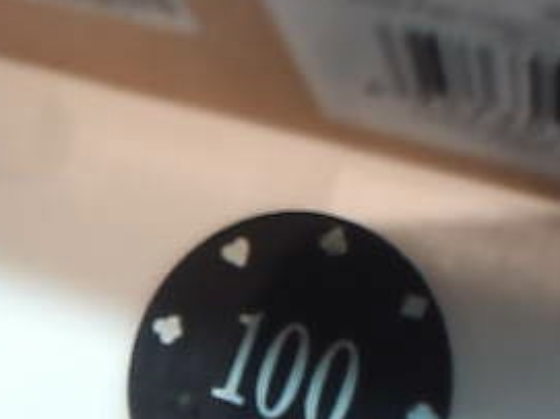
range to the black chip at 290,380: 4.3 in
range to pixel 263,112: 4.6 in
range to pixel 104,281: 4.8 in
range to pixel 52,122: 5.1 in
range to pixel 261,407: 4.3 in
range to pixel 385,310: 4.3 in
